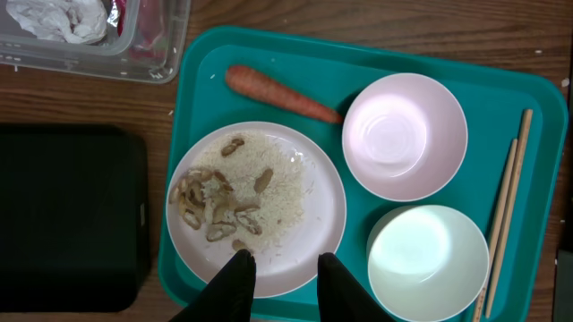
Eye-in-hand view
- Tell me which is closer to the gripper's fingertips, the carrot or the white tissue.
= carrot
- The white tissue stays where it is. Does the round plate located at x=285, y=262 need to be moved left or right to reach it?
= left
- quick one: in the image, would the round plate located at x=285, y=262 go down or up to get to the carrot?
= up
